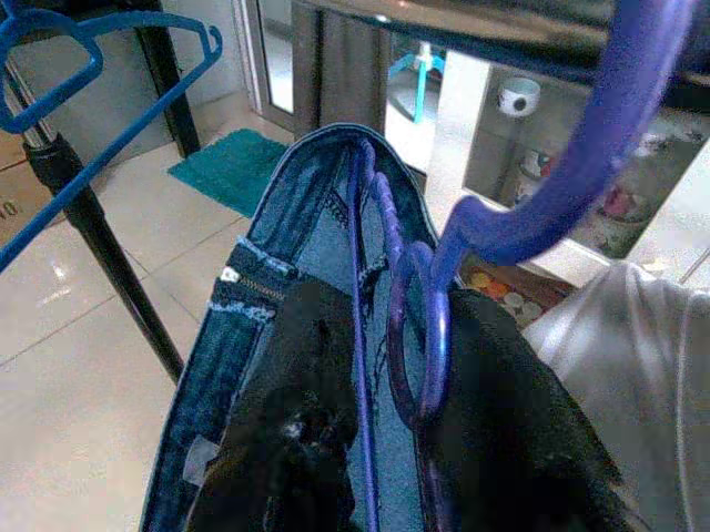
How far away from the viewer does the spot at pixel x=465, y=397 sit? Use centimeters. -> 6.5 cm
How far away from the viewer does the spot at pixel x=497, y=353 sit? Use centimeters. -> 6.5 cm
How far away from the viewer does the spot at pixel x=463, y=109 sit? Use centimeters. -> 59.0 cm
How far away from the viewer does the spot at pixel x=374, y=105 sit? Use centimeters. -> 103.1 cm
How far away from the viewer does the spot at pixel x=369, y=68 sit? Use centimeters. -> 94.3 cm
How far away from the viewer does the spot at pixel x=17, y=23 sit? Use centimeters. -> 18.0 cm
